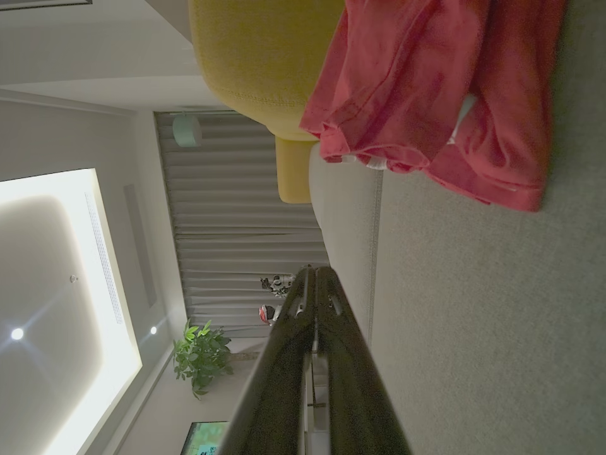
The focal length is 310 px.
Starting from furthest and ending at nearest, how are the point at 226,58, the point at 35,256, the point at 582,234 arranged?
the point at 35,256 → the point at 226,58 → the point at 582,234

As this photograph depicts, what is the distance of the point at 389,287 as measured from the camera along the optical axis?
365 mm

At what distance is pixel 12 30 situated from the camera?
172.8 cm

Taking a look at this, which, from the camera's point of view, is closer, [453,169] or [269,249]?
[453,169]

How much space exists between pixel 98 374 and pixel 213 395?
1201mm

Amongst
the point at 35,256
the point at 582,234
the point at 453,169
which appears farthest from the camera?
the point at 35,256

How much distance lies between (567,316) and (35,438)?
11.541 feet

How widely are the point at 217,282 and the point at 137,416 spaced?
174.9cm

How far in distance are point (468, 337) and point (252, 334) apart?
177.11 inches

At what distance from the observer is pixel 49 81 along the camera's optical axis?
1808 mm

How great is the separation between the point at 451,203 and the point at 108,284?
3836 mm

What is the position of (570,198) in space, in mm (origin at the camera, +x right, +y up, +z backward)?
(116, 13, -130)

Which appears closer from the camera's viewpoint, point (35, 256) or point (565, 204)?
point (565, 204)

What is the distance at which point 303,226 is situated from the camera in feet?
13.321

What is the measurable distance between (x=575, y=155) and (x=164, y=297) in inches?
185.57

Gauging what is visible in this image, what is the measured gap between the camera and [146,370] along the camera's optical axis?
375.6 cm

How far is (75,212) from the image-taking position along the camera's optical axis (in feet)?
9.667

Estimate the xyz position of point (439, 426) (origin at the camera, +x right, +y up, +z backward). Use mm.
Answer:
(113, -165, -240)

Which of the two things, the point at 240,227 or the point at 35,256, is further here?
the point at 240,227

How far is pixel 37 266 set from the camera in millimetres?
2487

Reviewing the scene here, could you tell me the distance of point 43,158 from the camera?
244.0 centimetres

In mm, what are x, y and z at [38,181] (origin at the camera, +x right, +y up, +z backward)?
(-2056, 360, -2459)

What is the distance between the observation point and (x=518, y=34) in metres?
0.128
